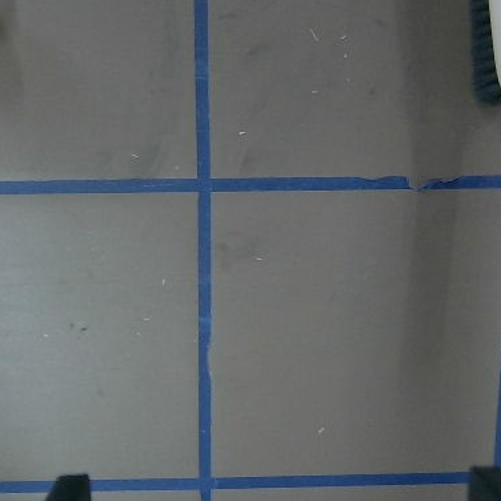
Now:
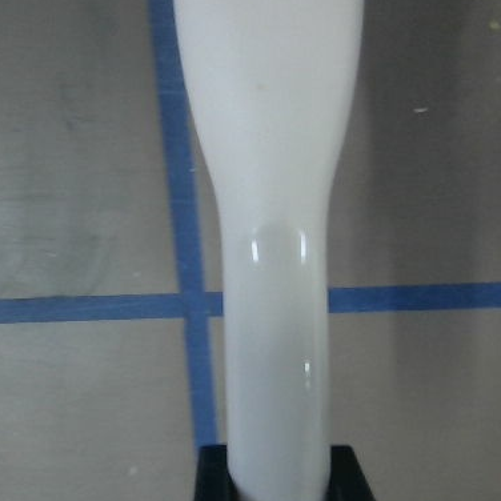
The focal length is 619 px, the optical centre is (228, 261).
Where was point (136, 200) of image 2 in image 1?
[179, 130]
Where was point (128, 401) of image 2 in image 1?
[166, 240]
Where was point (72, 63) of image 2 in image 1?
[154, 63]
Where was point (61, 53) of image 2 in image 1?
[150, 58]
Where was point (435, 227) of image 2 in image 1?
[321, 148]
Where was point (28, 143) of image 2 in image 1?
[129, 99]
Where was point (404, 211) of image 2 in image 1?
[306, 139]
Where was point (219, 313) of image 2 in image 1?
[216, 190]
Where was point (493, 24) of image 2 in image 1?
[343, 55]
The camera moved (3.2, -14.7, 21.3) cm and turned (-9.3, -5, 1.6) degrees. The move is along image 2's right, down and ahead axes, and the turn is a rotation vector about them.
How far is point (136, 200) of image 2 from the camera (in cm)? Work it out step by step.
Same point in image 1: (179, 130)
Lens distortion: small
Corrected for the turn = (179, 130) rotated by (9.3, 5, -1.6) degrees = (227, 22)
Parallax in y = 22 − 200 = -178 px
Pixels from centre = 22 − 261 = -239 px
Depth = (focal length × move down − pixels from centre × move ahead) ÷ parallax = (619 × (-14.7) − (-239) × 21.3) ÷ (-178) = (-9099.3 − (-5090.7)) ÷ (-178) = -4008.6 ÷ (-178) = 22.5 cm
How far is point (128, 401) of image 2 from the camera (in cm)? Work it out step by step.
Same point in image 1: (166, 240)
Lens distortion: small
Corrected for the turn = (166, 240) rotated by (9.3, 5, -1.6) degrees = (218, 139)
Parallax in y = 139 − 401 = -262 px
Pixels from centre = 139 − 261 = -122 px
Depth = (focal length × move down − pixels from centre × move ahead) ÷ parallax = (619 × (-14.7) − (-122) × 21.3) ÷ (-262) = (-9099.3 − (-2598.6)) ÷ (-262) = -6500.7 ÷ (-262) = 24.8 cm
